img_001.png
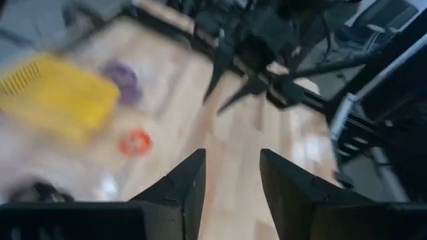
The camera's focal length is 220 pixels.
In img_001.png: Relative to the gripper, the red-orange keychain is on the left.
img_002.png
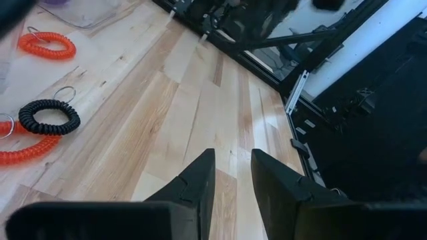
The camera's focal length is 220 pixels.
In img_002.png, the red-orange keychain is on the left.
